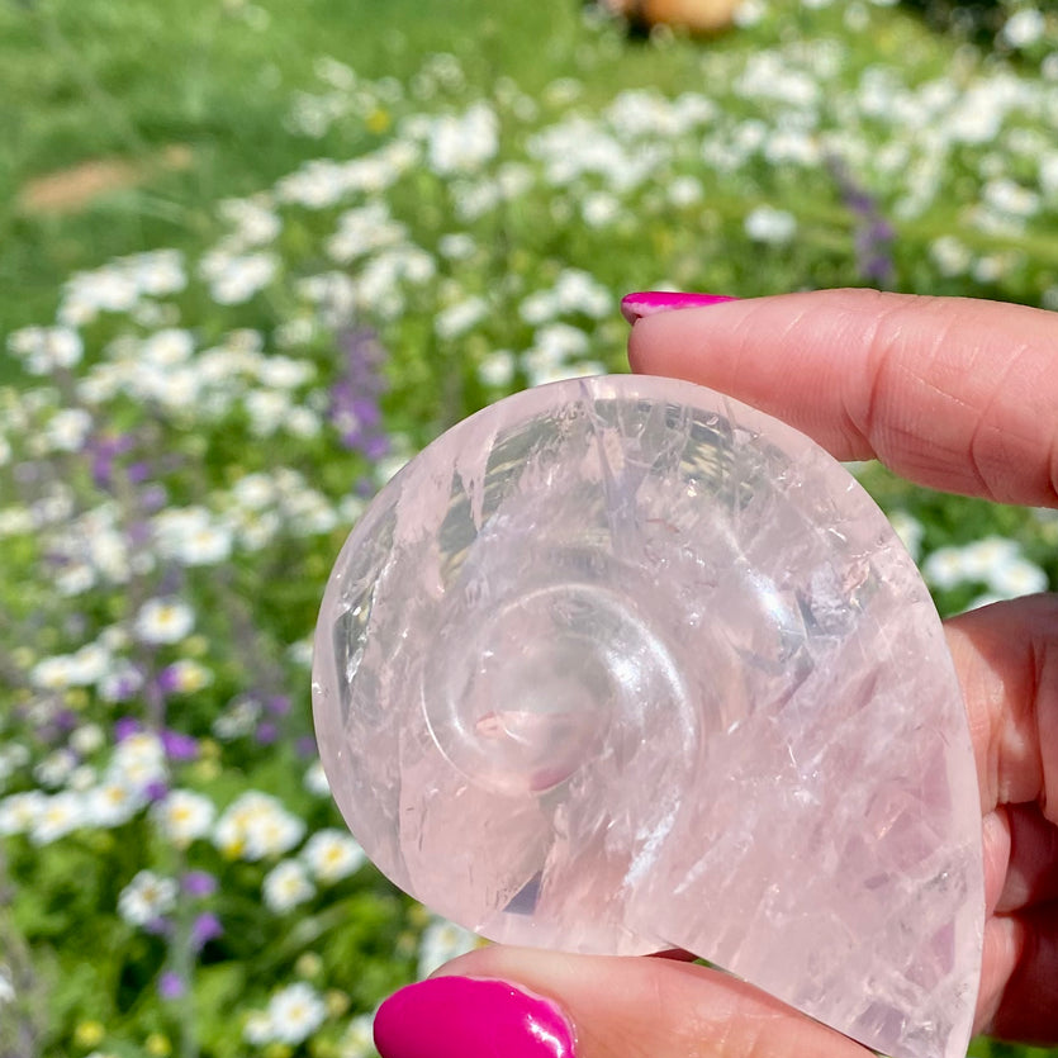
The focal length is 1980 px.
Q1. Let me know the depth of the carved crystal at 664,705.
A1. about 17 centimetres

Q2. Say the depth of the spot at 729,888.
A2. about 17 centimetres

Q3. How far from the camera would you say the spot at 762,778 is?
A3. about 17 centimetres

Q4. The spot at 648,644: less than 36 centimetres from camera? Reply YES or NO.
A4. YES

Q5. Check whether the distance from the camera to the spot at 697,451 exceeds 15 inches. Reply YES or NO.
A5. NO

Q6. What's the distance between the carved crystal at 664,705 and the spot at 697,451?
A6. about 2 centimetres

